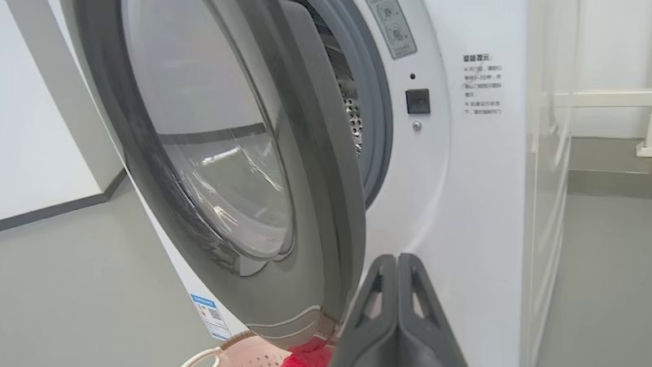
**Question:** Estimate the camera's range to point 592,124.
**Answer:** 95.5 cm

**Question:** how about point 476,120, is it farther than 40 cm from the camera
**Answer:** No

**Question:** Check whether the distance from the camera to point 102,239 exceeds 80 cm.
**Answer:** Yes

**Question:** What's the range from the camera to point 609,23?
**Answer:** 83.3 cm

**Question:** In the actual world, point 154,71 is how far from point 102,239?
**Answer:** 104.5 cm

